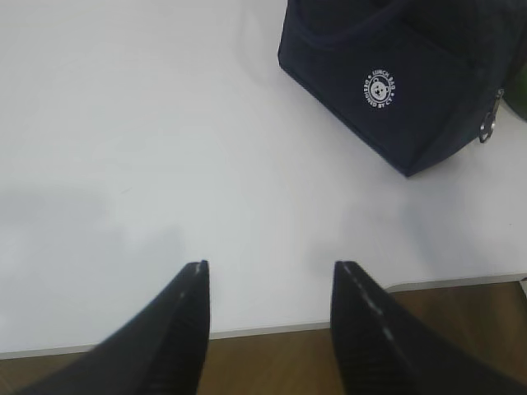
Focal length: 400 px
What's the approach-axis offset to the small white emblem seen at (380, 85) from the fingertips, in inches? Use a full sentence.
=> The fingertips would draw even with the small white emblem seen at (380, 85) after a forward move of 9.6 inches.
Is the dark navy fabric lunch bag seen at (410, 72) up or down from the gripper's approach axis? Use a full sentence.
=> In gripper coordinates, the vertical direction toward the dark navy fabric lunch bag seen at (410, 72) is up.
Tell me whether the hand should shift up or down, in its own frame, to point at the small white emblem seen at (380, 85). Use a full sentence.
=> To aim directly at the small white emblem seen at (380, 85), the end effector must shift, in its own frame, up.
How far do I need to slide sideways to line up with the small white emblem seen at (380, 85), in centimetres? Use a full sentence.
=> The lateral offset of the small white emblem seen at (380, 85) from the gripper fingertips is 9.1 centimetres right.
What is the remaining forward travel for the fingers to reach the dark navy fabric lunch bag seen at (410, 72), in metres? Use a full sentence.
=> Along the gripper's pointing direction, the dark navy fabric lunch bag seen at (410, 72) lies ahead of the fingertips by 0.217 metres.
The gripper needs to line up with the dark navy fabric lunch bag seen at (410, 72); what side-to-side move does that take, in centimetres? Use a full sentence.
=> The lateral offset of the dark navy fabric lunch bag seen at (410, 72) from the gripper fingertips is 10.5 centimetres right.
